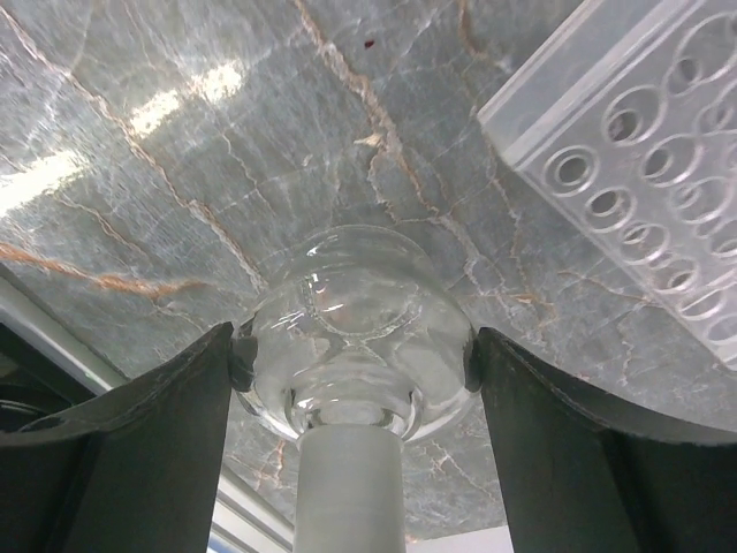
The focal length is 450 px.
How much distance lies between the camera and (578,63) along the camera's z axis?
0.361ft

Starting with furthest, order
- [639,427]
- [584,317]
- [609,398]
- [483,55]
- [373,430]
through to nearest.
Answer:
1. [584,317]
2. [483,55]
3. [373,430]
4. [609,398]
5. [639,427]

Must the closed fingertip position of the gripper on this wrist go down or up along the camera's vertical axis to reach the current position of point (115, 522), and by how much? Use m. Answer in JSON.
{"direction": "down", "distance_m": 0.017}

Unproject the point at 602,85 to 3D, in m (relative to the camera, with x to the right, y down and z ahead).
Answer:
(0.056, -0.045, 0.105)

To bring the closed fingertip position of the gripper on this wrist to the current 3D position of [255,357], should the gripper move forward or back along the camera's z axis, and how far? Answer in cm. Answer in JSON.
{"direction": "back", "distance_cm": 2.3}

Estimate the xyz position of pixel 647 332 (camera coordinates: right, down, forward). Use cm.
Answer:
(12.9, 2.5, 20.5)

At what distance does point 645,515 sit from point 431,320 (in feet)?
0.23

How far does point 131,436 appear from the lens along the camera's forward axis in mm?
72

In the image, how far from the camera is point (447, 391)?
5.03 inches

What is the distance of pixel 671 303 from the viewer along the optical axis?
15.0 cm

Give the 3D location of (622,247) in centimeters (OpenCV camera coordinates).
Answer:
(7.8, -0.9, 13.6)

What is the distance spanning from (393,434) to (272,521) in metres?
0.25

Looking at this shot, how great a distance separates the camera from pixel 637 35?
99 millimetres

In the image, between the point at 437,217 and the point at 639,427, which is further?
the point at 437,217

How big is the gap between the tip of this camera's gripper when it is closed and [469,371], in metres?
0.04

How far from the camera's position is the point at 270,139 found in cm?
14.5

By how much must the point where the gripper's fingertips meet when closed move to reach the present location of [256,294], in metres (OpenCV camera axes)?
(-0.043, -0.014, 0.037)

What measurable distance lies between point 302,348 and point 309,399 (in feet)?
0.04

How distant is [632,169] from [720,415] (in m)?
0.21

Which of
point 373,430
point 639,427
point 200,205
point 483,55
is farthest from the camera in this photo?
point 200,205

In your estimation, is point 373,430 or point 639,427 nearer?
point 639,427

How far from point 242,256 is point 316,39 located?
83 mm

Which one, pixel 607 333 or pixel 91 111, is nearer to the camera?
pixel 91 111

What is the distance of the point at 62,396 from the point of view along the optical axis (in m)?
0.21

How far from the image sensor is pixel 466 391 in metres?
0.13

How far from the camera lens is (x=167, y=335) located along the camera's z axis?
0.655 ft

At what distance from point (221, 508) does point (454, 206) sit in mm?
260
